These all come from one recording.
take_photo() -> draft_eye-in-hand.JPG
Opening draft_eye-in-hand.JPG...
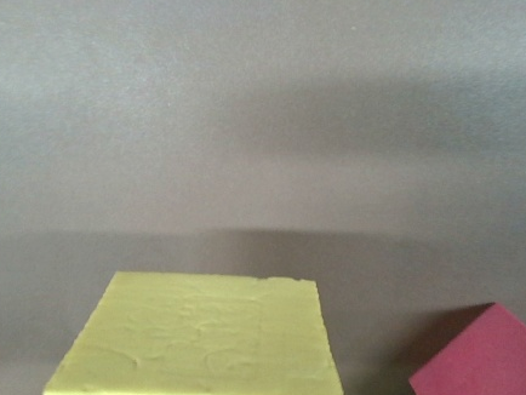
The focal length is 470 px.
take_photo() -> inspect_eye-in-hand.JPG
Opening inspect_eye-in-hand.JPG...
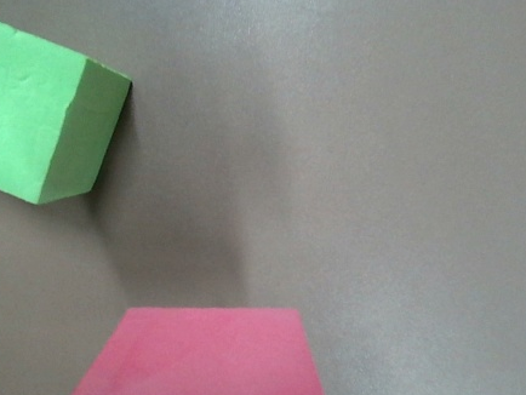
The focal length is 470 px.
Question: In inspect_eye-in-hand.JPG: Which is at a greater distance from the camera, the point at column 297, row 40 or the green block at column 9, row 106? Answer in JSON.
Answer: {"value": "point at column 297, row 40"}

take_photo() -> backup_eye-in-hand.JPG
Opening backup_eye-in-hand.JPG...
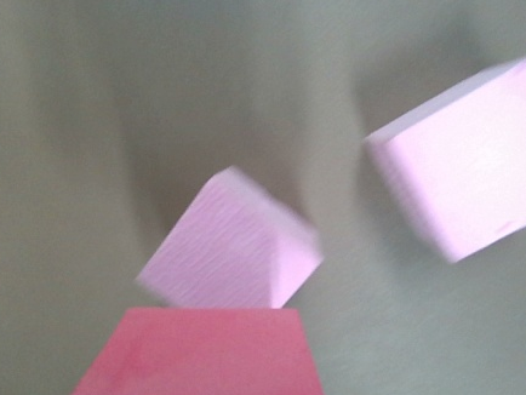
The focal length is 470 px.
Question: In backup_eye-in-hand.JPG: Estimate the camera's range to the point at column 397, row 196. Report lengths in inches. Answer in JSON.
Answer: {"value_in": 10.2}

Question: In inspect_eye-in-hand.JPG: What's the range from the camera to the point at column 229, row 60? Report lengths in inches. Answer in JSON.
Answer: {"value_in": 9.1}

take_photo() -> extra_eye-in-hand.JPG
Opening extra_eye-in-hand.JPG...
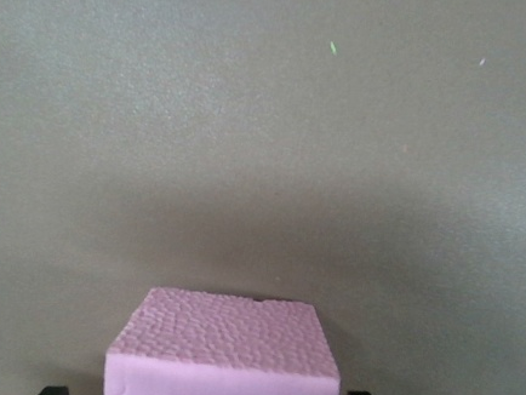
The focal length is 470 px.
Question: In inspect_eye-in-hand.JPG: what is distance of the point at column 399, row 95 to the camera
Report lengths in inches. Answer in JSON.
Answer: {"value_in": 9.2}

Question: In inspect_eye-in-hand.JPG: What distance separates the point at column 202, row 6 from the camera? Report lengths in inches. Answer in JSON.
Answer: {"value_in": 9.0}

